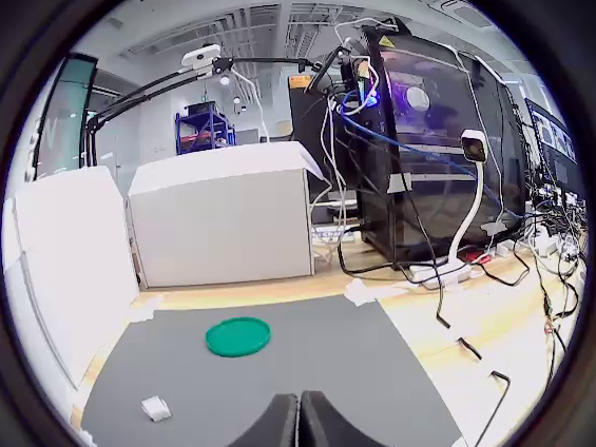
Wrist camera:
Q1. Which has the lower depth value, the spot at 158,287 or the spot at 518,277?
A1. The spot at 518,277.

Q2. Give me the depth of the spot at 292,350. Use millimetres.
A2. Roughly 320 millimeters.

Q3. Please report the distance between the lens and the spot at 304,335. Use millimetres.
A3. Roughly 350 millimeters.

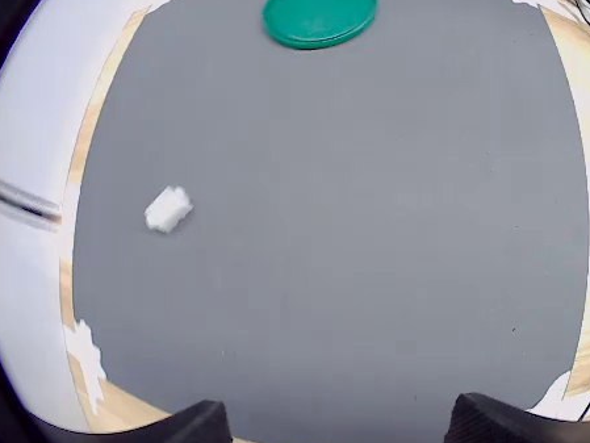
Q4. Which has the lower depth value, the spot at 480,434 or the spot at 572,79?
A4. The spot at 480,434.

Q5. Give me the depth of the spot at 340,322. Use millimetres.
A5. Roughly 196 millimeters.

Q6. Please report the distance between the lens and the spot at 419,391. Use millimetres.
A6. Roughly 179 millimeters.

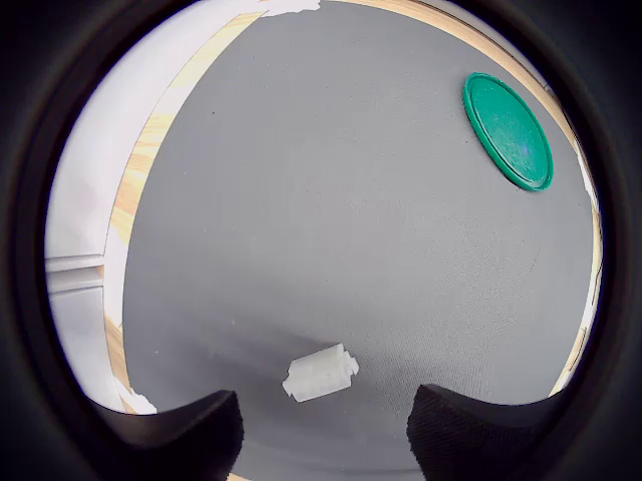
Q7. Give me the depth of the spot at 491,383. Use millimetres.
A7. Roughly 111 millimeters.

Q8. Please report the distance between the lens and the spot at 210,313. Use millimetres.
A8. Roughly 120 millimeters.

